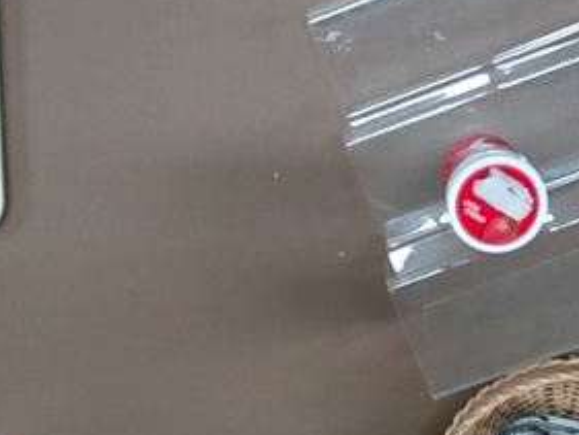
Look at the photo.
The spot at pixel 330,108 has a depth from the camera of 23 inches.
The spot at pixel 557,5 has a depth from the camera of 21 inches.
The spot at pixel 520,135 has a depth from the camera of 22 inches.
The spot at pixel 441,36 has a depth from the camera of 22 inches.
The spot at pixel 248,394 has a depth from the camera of 26 inches.
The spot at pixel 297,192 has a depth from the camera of 24 inches.
